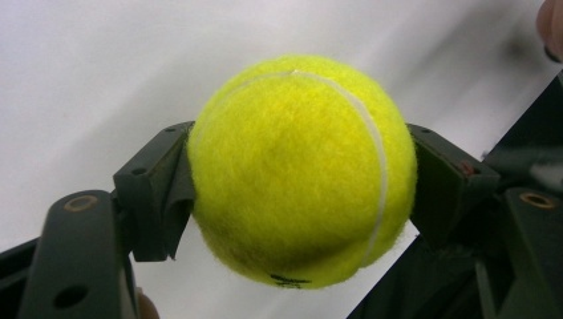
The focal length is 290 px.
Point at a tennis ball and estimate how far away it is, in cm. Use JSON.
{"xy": [302, 158], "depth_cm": 5.7}
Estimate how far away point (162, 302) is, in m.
0.159
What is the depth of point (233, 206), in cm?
6.1
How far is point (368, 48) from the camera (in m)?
0.171
